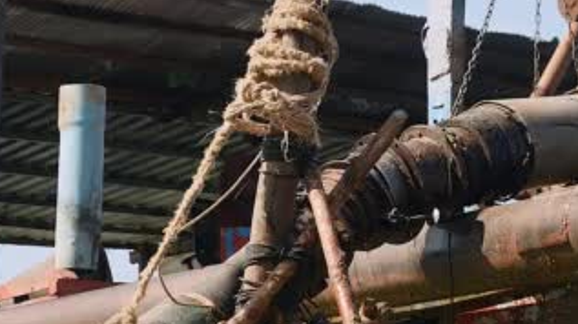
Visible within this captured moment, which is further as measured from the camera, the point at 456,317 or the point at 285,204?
the point at 456,317

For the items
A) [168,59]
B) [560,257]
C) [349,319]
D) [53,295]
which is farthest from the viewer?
[168,59]

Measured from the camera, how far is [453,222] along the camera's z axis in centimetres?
578

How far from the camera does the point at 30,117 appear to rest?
44.3 ft

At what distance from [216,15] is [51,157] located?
383cm

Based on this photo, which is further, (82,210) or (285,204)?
(82,210)

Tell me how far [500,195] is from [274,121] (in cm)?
141

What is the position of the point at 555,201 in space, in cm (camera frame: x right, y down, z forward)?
(85, 12, 546)

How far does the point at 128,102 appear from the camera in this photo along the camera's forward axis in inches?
501

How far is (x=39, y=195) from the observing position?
15.9 meters

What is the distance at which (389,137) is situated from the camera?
195 inches

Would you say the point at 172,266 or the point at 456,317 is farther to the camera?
the point at 172,266

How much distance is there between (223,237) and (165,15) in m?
2.76

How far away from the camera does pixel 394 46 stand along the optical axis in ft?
39.9

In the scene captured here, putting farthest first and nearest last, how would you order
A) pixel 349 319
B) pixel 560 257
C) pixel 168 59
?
pixel 168 59, pixel 560 257, pixel 349 319

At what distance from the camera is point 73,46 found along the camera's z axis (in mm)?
11735

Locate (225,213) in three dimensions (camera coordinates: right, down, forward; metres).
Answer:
(-0.52, 0.42, 14.02)

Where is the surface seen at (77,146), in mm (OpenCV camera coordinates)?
(-1165, -85, 9548)

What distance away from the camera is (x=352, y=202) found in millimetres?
5402

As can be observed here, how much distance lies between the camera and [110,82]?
1257 centimetres

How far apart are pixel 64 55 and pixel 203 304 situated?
281 inches

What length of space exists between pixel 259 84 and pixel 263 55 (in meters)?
0.09

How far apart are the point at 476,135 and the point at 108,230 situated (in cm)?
1214
